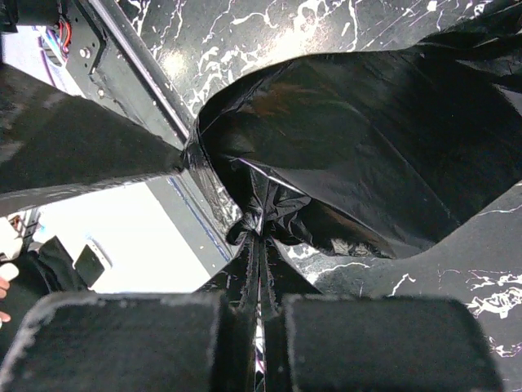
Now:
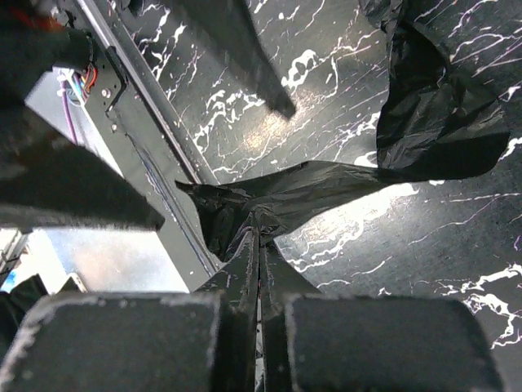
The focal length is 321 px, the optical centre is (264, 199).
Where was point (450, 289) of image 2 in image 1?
[485, 281]
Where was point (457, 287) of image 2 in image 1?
[494, 280]
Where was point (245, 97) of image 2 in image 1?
[242, 55]
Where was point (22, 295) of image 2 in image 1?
[48, 254]
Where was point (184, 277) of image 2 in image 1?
[195, 250]
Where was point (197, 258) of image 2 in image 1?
[206, 233]
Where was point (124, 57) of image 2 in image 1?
[99, 6]
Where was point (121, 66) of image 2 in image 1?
[97, 18]
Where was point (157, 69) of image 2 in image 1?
[136, 20]
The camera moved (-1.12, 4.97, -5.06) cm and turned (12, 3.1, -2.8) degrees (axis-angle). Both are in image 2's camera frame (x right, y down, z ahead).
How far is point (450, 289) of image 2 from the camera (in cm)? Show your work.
Match in image 1: (485, 281)
Lens distortion: small
Corrected for the turn = (485, 281) rotated by (-12, -3.1, 2.8) degrees = (471, 364)
Disparity in y = 364 - 289 = 75 px
Pixels from centre = 364 - 199 = 165 px
Depth = (focal length × move down - pixels from centre × move ahead) / disparity = (321 × 4.97 - 165 × (-5.06)) / 75 = (1595.37 - (-834.9)) / 75 = 2430.27 / 75 = 32.4 cm
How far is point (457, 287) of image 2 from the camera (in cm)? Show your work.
Match in image 1: (494, 280)
Lens distortion: small
Corrected for the turn = (494, 280) rotated by (-12, -3.1, 2.8) degrees = (480, 364)
Disparity in y = 364 - 287 = 77 px
Pixels from centre = 364 - 199 = 165 px
Depth = (focal length × move down - pixels from centre × move ahead) / disparity = (321 × 4.97 - 165 × (-5.06)) / 77 = (1595.37 - (-834.9)) / 77 = 2430.27 / 77 = 31.6 cm
